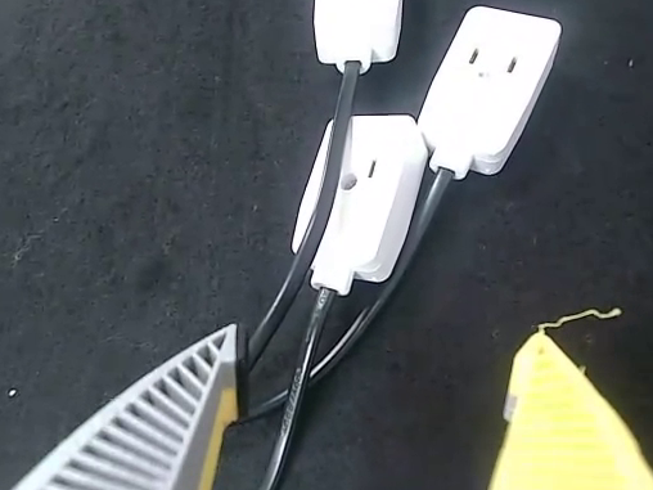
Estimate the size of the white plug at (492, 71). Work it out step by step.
Physical size: about 5.4 cm
Edges: (450, 168), (518, 14)
Size in the image = sqrt((518 - 450)^2 + (168 - 14)^2) = 168 px
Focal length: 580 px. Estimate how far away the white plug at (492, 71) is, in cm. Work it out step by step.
Distance from the camera = focal length * physical size / size in the image = 580 * 5.4 / 168 = 18.6 cm
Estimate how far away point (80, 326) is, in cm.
19.7
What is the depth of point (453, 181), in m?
0.186
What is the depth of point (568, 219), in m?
0.174
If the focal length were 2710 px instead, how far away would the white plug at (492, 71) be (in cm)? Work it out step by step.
Distance from the camera = focal length * physical size / size in the image = 2710 * 5.4 / 168 = 87.1 cm
